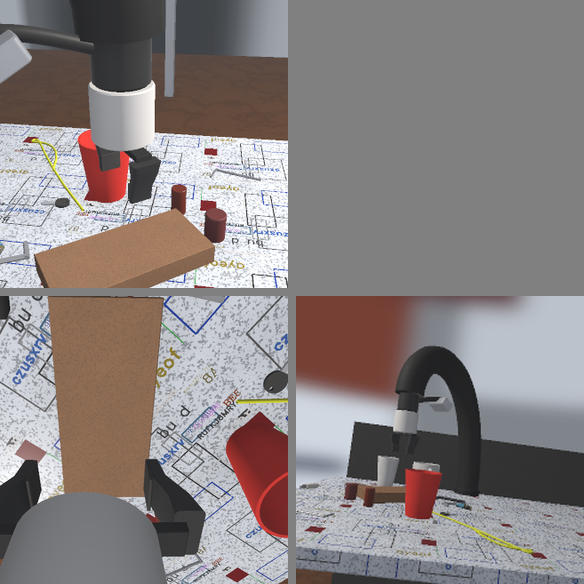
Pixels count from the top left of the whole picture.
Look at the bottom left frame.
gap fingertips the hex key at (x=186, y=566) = 29.7 cm
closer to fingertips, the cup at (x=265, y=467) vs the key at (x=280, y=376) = the cup
